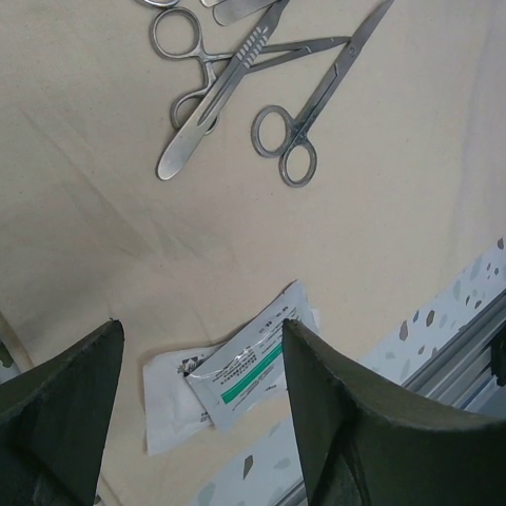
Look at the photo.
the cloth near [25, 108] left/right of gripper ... Left
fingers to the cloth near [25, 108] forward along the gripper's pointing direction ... 6.8 centimeters
